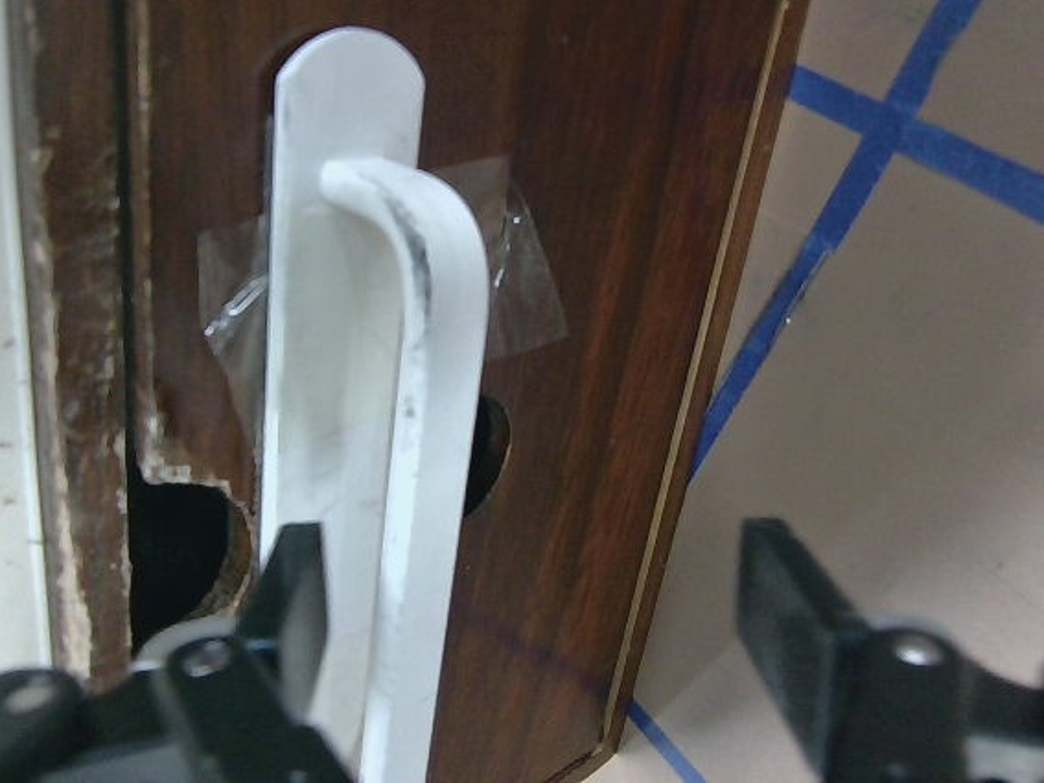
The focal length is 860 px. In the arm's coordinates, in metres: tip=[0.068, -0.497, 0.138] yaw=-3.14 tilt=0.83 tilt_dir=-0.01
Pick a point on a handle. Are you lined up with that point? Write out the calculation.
Handle: pixel (400, 433)
Spot straight below the gripper: (868, 404)
Gap right in the picture ≈ -0.004 m
Gap up in the picture ≈ 0.027 m (as if seen from straight overhead; perspective puts the point's pixel below the landing spot)
Picture right, in the arm's axes = (cos(yaw), sin(yaw)) = (cos(-3.14), sin(-3.14)) = (-1.000, -0.002)
Picture up, in the arm's axes = (-sin(yaw), cos(yaw)) = (0.002, -1.000)
Move = gap right · picture right + gap up · picture up = -0.004 · (-1.000, -0.002) + 0.027 · (0.002, -1.000) = (0.004, -0.027) m
Target = tip + move = (0.068, -0.497) + (0.004, -0.027) = (0.072, -0.524) m
Length of the move = √(0.004² + (-0.027)²) = 0.027 m
Lined up (within 0.02 m)? 0.027 ≥ 0.02, so no
